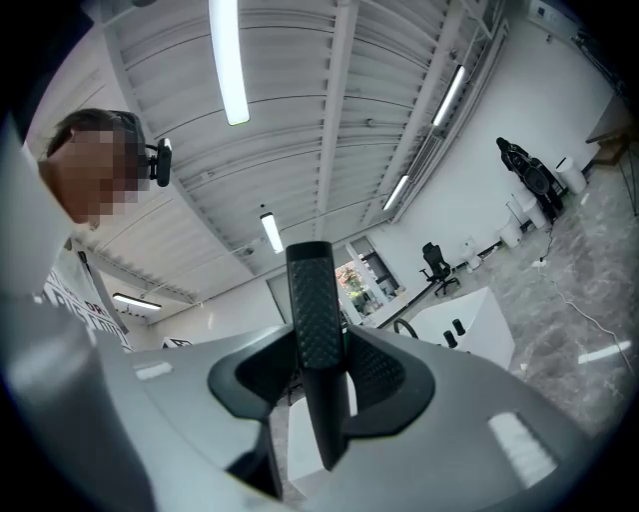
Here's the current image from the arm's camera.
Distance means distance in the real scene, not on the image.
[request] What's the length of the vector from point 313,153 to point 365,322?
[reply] 3.86 metres.
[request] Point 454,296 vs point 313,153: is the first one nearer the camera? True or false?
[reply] False.
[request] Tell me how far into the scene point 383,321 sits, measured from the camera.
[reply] 3.64 metres.
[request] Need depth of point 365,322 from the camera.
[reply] 3.64 metres.
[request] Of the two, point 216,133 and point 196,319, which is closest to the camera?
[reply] Point 216,133.
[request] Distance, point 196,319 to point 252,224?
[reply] 3.23 metres.
